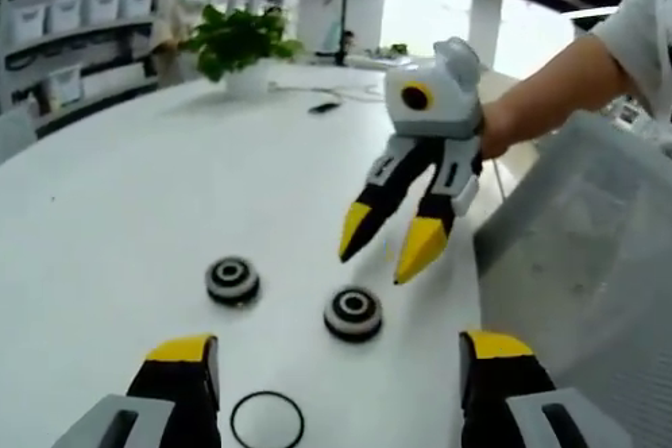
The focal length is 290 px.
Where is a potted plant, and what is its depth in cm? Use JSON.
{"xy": [235, 45], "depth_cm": 67.5}
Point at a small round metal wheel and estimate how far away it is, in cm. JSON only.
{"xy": [354, 312], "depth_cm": 18.5}
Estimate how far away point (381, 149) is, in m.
0.50
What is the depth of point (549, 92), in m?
0.24
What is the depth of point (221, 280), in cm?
19.9
